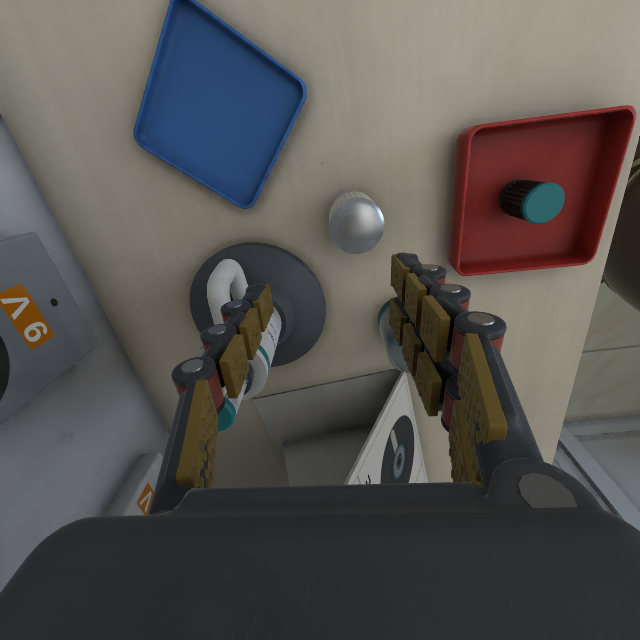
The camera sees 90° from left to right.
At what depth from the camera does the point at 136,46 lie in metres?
0.242

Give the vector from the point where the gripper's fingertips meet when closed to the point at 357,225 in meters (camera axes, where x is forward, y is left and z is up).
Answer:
(0.079, -0.024, 0.068)

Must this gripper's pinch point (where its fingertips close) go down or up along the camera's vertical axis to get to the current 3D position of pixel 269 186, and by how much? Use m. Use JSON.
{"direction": "up", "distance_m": 0.115}

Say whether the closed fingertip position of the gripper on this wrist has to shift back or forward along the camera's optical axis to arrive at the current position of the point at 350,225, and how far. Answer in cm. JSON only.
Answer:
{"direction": "forward", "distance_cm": 7.9}

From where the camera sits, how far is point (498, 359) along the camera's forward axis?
88 mm

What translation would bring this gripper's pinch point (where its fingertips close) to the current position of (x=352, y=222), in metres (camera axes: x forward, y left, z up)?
(0.078, -0.020, 0.070)

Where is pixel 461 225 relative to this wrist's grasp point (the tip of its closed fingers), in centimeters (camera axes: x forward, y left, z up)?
(10.0, -11.5, 7.4)

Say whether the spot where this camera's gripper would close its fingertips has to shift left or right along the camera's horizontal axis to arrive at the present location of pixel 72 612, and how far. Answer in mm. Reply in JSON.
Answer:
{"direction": "left", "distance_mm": 35}

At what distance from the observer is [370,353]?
0.367 m

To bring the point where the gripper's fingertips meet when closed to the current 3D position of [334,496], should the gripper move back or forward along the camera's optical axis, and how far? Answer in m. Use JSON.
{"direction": "back", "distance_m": 0.115}

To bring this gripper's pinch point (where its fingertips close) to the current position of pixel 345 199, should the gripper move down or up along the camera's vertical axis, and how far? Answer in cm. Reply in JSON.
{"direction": "up", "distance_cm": 8.8}

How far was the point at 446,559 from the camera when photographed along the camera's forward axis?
40 mm

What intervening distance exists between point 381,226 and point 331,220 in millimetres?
40

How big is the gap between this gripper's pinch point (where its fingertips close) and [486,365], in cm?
9.7

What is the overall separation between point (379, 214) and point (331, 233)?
0.040 metres

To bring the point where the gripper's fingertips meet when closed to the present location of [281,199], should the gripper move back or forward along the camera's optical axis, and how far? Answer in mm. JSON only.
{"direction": "forward", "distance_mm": 122}

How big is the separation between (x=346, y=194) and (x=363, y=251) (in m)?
0.055

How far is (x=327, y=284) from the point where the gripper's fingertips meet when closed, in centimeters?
16.3

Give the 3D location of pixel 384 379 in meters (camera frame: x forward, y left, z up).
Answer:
(0.380, -0.078, -0.072)

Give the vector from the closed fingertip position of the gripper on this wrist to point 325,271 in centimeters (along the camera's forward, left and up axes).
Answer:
(15.3, 0.0, 4.3)
